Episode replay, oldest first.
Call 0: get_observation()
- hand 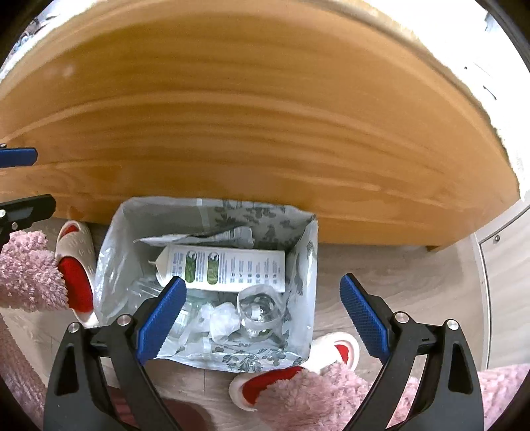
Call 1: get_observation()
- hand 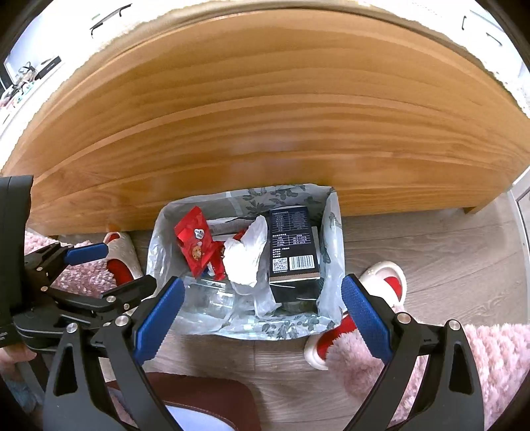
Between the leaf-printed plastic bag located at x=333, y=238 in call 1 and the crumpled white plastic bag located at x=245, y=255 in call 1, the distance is 0.118 m.
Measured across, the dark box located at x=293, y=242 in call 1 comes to 0.057 m.
